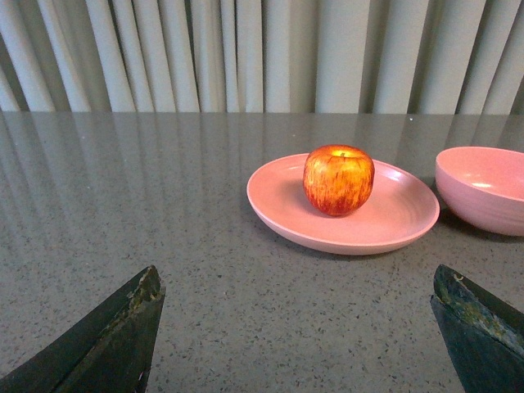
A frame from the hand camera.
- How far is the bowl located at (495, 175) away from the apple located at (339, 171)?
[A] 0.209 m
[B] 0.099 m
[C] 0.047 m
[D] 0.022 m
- [A]
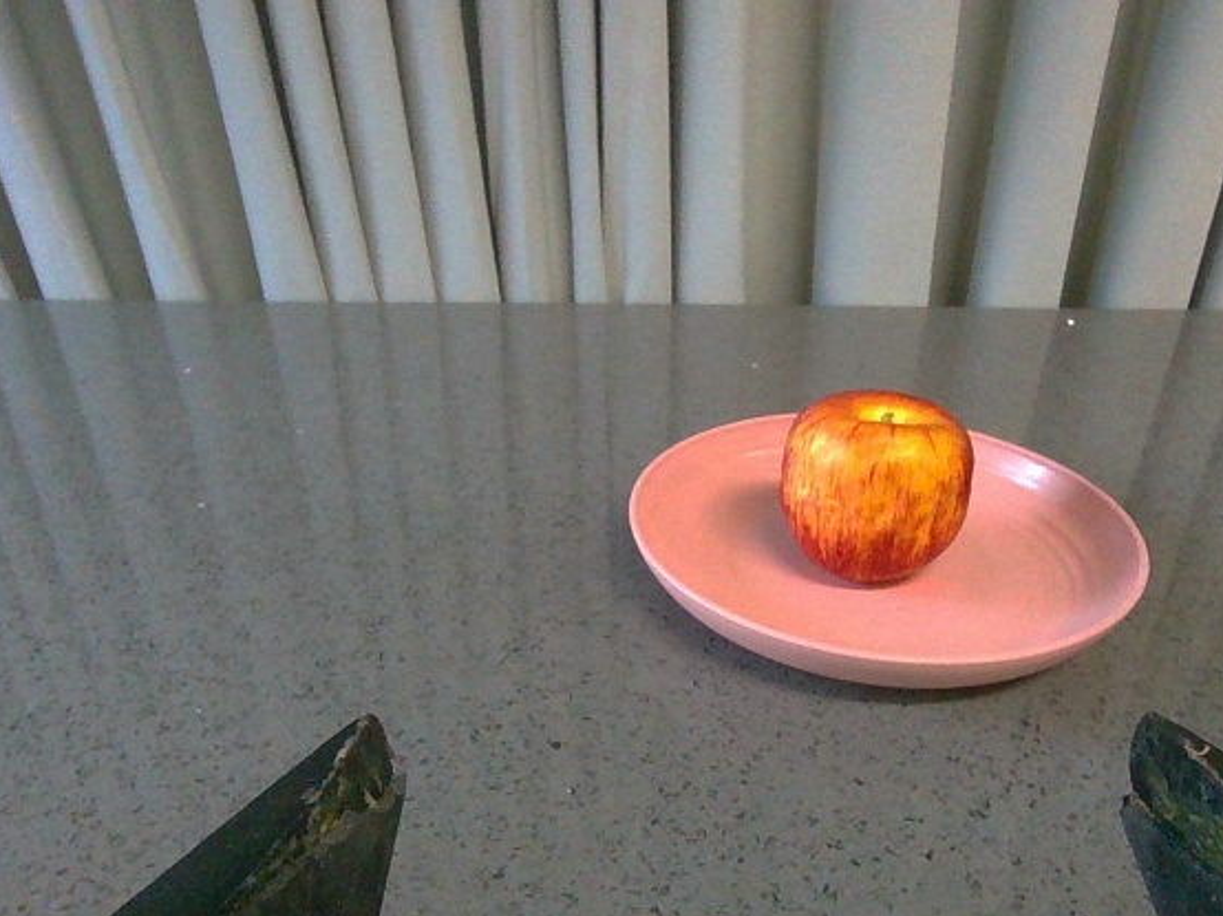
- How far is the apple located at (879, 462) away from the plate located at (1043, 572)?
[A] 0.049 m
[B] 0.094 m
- [B]
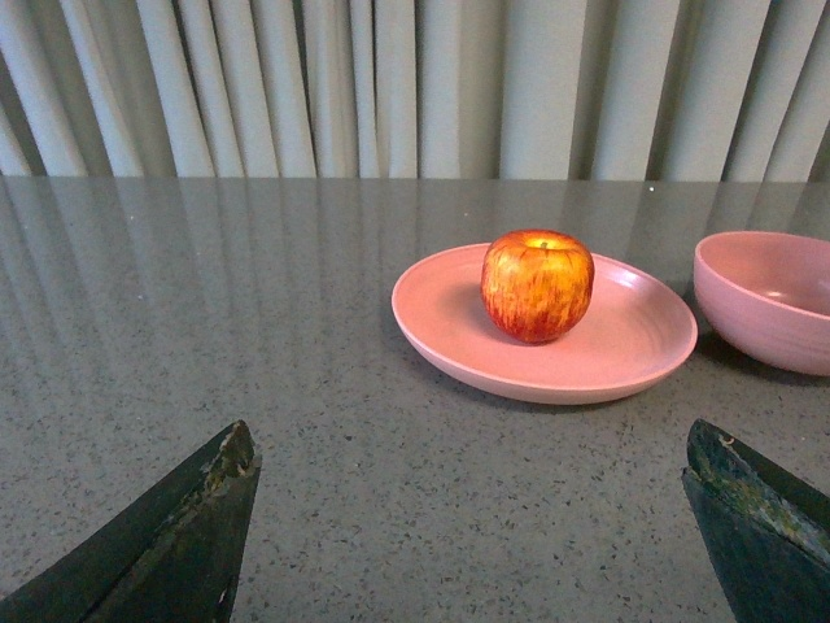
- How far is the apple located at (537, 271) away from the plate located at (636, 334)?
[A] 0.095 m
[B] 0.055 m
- [A]
